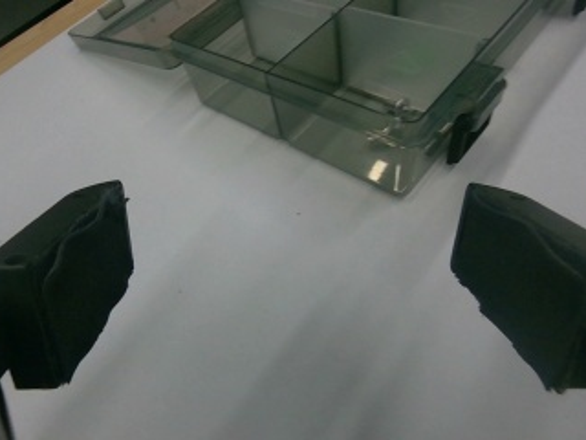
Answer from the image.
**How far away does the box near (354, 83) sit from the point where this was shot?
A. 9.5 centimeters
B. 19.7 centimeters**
B

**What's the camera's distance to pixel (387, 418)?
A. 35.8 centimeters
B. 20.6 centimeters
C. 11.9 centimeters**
C

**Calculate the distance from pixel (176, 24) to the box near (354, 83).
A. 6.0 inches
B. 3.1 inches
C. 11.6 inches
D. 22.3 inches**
A

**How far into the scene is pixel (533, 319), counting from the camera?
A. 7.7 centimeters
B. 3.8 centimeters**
A

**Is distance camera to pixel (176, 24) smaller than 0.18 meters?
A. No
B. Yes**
A

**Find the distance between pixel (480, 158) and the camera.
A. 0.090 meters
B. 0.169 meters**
B

